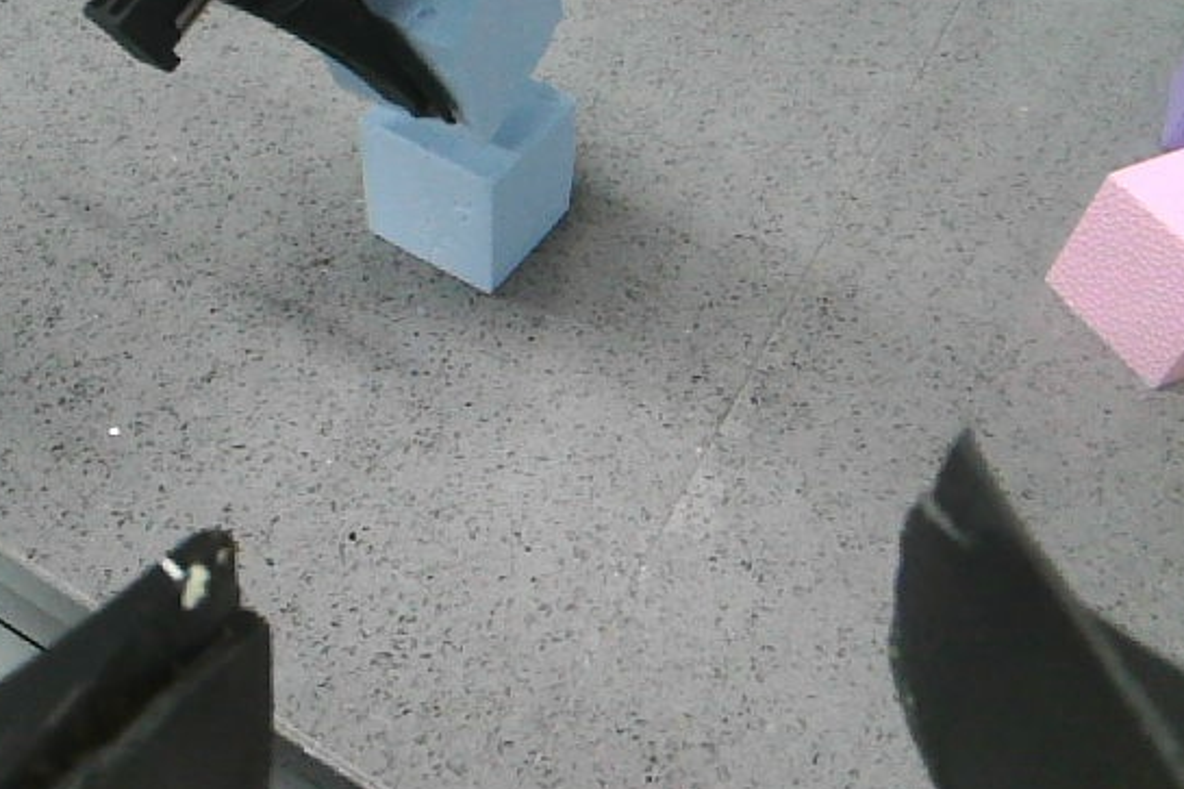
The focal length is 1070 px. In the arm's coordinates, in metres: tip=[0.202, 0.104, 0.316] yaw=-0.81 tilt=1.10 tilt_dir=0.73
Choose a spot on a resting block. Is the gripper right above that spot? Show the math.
Resting block: pixel (1154, 268)
Going straight down, the gripper lands: below the image
Error right in the image ≈ 0.220 m
Error up in the image ≈ 0.215 m
Image right, in the arm's axes = (cos(yaw), sin(yaw)) = (cos(-0.81), sin(-0.81)) = (0.689, -0.724)
Image up, in the arm's axes = (-sin(yaw), cos(yaw)) = (0.724, 0.689)
Move = error right × image right + error up × image up = 0.220 × (0.689, -0.724) + 0.215 × (0.724, 0.689) = (0.307, -0.011) m
Goal = tip + move = (0.202, 0.104) + (0.307, -0.011) = (0.509, 0.093) m
Distance to move = √(0.307² + (-0.011)²) = 0.307 m
Lined up (within 0.02 m)? 0.307 ≥ 0.02, so no
